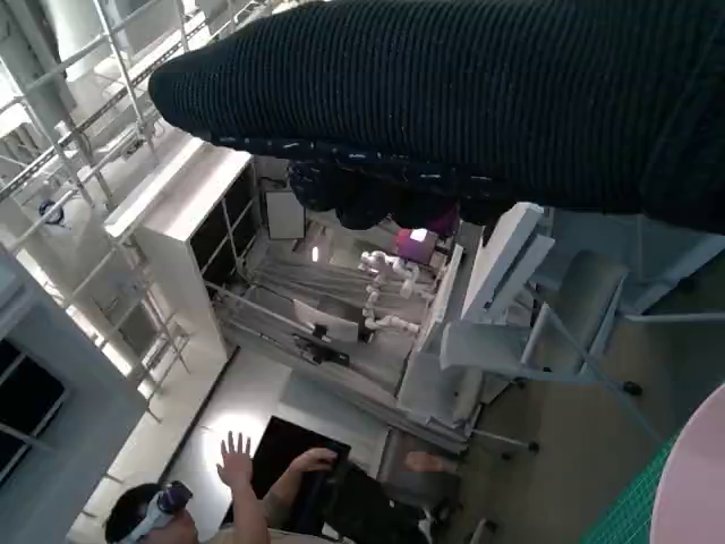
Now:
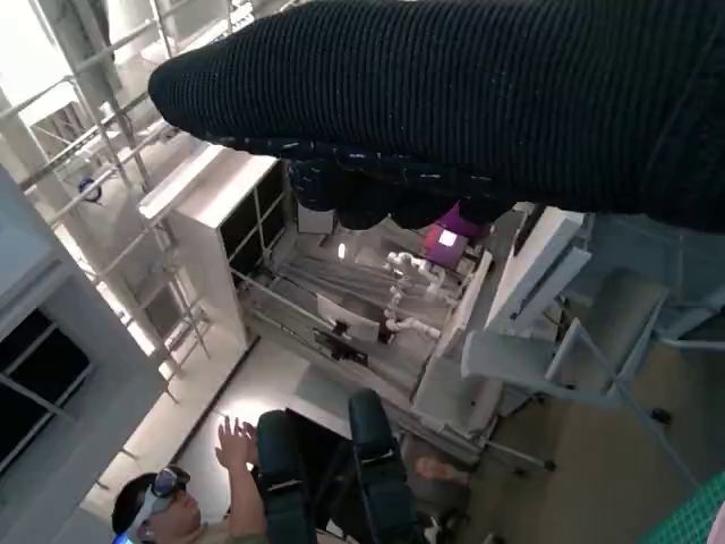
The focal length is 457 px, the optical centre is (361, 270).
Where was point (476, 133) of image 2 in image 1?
on the gripper
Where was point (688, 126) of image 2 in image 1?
on the gripper
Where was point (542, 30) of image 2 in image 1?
on the gripper
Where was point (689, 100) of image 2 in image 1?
on the gripper
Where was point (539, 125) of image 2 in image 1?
on the gripper
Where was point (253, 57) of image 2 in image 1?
on the gripper
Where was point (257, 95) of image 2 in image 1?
on the gripper
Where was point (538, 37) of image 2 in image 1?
on the gripper
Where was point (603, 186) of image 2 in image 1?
on the gripper
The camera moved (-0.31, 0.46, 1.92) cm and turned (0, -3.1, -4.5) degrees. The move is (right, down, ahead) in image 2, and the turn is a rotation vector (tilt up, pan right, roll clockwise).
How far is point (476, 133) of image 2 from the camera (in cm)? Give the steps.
Same point in image 1: it moves with the camera, so can't triangulate
Estimated depth ~ 6.7 cm
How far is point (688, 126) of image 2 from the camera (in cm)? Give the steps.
Same point in image 1: it moves with the camera, so can't triangulate
Estimated depth ~ 5.4 cm
